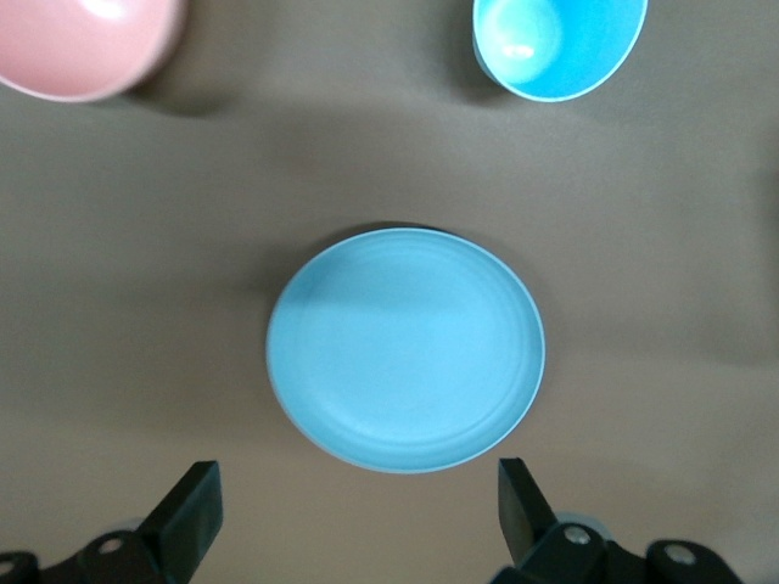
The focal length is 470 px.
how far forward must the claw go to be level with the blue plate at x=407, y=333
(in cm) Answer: 19.5 cm
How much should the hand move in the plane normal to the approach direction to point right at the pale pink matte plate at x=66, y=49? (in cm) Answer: left by 18.6 cm, up by 19.3 cm
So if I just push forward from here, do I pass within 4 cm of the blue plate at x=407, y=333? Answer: yes
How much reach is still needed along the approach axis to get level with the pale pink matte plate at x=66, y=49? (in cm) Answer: 14.4 cm
